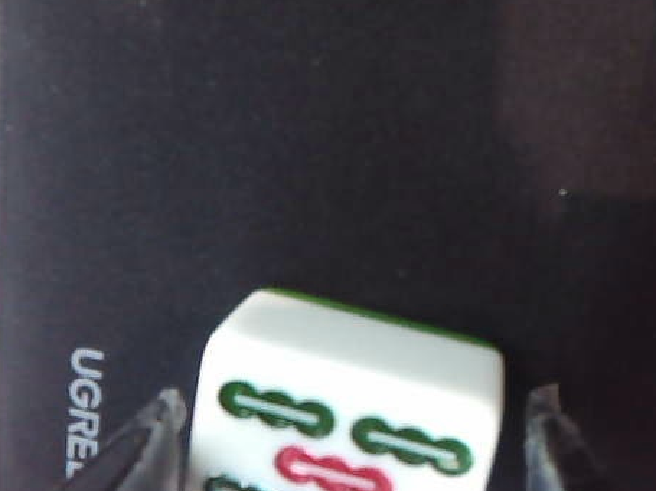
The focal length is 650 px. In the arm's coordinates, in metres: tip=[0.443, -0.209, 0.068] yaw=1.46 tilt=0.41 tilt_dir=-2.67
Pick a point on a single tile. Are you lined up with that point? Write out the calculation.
Single tile: at (349, 416)
Where the gripper would land: (347, 429)
Gap right in the image ~ 0.001 m
Gap up in the image ~ 0.003 m
Image right, in the arm's axes = (cos(yaw), sin(yaw)) = (cos(1.46), sin(1.46)) = (0.111, 0.994)
Image up, in the arm's axes = (-sin(yaw), cos(yaw)) = (-0.994, 0.111)
Move = gap right * image right + gap up * image up = 0.001 * (0.111, 0.994) + 0.003 * (-0.994, 0.111) = (-0.003, 0.001) m
Target = tip + move = (0.443, -0.209) + (-0.003, 0.001) = (0.440, -0.208) m
Length of the move = sqrt((-0.003)**2 + 0.001**2) = 0.003 m
Lined up (within 0.02 m)? 0.003 < 0.02, so yes
